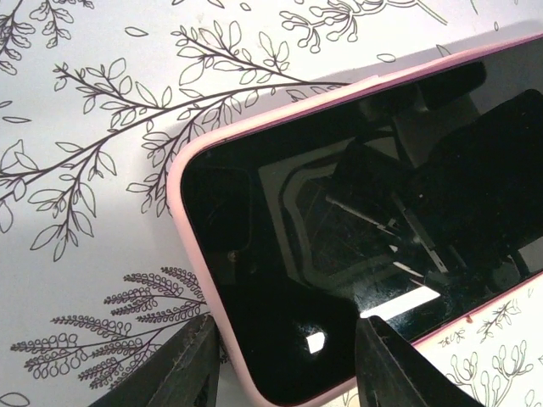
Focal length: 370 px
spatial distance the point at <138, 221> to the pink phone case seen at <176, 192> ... 1.6 cm
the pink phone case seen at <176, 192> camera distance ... 8.8 cm
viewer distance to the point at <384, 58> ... 11.8 cm
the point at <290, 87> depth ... 10.9 cm
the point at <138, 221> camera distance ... 9.7 cm
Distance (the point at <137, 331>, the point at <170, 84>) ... 6.6 cm
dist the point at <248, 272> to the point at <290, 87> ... 5.6 cm
